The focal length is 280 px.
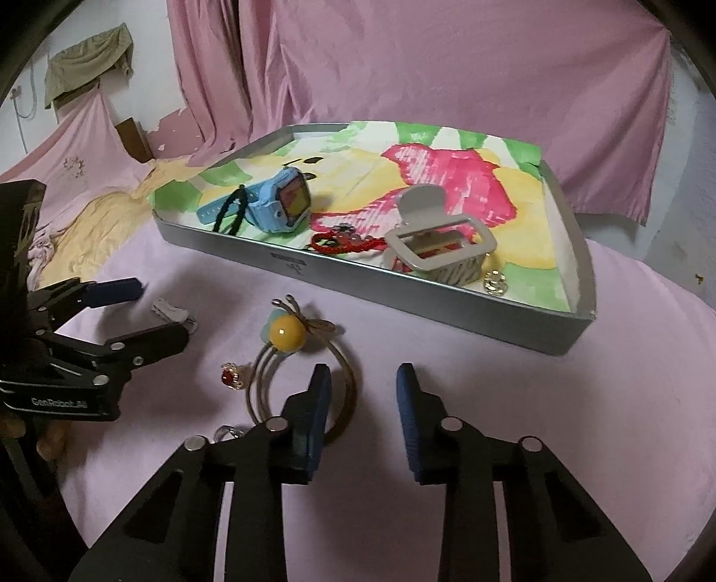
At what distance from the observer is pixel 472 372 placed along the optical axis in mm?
125

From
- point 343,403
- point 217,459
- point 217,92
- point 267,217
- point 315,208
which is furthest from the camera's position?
point 217,92

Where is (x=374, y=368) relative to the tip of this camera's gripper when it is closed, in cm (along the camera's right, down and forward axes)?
(0.6, -0.5, 0.1)

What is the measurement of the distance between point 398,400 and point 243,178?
0.291 metres

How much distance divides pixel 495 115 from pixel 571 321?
85.7cm

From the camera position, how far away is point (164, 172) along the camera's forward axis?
4.489ft

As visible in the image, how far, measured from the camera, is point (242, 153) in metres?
0.287

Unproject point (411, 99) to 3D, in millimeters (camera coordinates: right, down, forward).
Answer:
(165, -642, 687)

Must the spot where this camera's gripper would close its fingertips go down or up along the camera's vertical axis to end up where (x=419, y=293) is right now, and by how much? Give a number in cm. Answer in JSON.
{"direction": "up", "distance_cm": 4.1}

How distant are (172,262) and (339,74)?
858 mm

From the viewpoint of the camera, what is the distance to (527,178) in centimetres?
22.7

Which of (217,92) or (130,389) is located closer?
(130,389)

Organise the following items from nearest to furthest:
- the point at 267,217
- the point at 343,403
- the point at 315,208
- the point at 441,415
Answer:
the point at 441,415
the point at 343,403
the point at 267,217
the point at 315,208

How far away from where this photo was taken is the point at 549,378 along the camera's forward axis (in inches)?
4.59

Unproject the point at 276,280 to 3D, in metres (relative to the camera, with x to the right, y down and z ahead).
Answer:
(-0.053, -0.014, 0.170)

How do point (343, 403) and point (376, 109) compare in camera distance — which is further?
point (376, 109)

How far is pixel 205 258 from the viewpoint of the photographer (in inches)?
7.61

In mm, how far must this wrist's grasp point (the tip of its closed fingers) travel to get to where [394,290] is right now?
45

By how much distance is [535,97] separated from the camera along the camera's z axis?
529mm

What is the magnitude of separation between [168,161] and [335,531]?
2.313 meters

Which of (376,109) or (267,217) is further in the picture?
(376,109)

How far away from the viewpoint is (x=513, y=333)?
123 millimetres

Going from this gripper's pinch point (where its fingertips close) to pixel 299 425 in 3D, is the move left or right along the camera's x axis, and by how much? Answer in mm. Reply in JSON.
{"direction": "left", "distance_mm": 20}

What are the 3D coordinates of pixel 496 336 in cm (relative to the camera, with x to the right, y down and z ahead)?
(7.1, 1.8, 13.1)

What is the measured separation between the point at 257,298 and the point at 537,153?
0.319m

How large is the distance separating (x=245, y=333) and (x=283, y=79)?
98.7cm

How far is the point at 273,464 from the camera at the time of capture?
0.205 feet
